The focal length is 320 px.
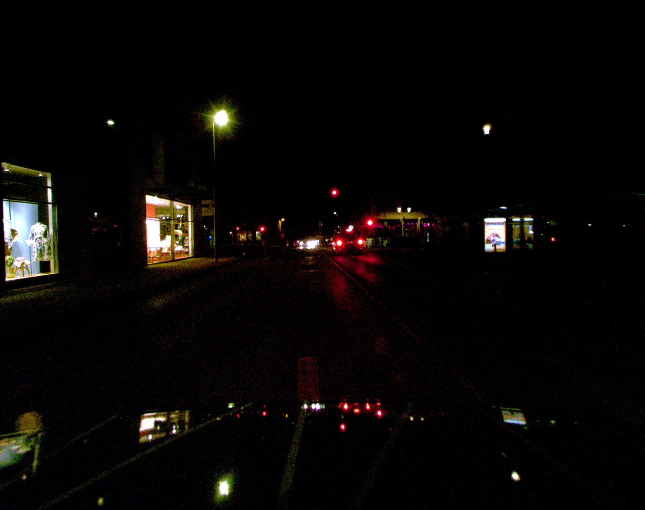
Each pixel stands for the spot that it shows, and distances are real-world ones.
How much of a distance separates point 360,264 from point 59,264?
12.9 metres

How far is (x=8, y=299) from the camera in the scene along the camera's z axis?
770 centimetres

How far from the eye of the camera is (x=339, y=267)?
16.1 meters

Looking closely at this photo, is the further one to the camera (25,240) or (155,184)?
(155,184)

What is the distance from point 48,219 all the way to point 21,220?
2.20 feet

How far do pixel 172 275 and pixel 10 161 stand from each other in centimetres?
624

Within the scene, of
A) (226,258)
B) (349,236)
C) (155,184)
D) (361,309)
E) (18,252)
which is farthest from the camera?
(349,236)

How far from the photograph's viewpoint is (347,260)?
19.8 m

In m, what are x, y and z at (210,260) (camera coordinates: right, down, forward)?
(-7.06, 0.38, 19.68)

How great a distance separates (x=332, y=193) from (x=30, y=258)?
27.1m

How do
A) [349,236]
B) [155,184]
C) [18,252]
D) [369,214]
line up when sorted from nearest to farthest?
[18,252] → [155,184] → [349,236] → [369,214]

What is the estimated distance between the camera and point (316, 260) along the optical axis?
20.6 meters

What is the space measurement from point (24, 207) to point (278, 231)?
5425cm

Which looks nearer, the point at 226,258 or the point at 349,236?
the point at 226,258

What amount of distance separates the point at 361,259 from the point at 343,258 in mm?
1457

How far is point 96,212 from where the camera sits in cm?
1376

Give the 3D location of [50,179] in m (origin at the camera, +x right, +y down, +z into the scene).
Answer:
(-8.70, -2.41, 9.65)

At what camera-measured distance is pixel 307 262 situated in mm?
19650

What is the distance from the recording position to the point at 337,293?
30.1 ft

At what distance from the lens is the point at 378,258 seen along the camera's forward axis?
20288 millimetres

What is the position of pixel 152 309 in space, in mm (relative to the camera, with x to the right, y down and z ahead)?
(-4042, 1297, 7415)

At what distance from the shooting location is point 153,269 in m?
14.6
